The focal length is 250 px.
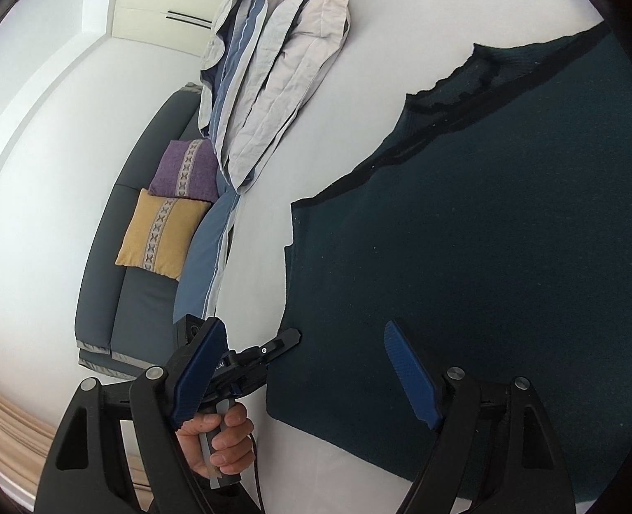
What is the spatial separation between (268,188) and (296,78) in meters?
0.274

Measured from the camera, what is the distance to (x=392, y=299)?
148mm

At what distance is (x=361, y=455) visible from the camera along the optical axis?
137mm

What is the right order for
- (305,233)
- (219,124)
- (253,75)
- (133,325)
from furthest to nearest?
(133,325)
(219,124)
(253,75)
(305,233)

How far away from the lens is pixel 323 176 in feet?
1.100

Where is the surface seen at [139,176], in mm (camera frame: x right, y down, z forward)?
(-995, -457, 1145)

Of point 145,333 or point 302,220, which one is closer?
point 302,220

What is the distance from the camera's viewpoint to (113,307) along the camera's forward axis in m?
0.995

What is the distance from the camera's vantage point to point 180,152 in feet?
3.725

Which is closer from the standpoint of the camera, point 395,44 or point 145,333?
point 395,44

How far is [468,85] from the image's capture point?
13.7cm

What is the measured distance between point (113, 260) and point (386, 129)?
1.385 m

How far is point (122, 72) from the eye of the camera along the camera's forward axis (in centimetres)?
122.9

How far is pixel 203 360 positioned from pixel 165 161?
139.1 cm

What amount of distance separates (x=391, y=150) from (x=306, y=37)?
0.446m

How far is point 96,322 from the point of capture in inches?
36.70

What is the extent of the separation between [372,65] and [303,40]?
0.250 metres

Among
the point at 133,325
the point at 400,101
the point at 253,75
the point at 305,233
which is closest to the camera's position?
the point at 400,101

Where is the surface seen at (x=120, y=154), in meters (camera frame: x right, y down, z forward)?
(-1.294, -0.684, 1.223)

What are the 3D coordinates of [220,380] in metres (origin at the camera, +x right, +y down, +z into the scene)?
(-0.081, 0.107, 0.190)

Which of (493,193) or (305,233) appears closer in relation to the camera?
(493,193)

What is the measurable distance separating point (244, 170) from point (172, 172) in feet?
2.137

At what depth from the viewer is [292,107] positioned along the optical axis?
1.758 ft
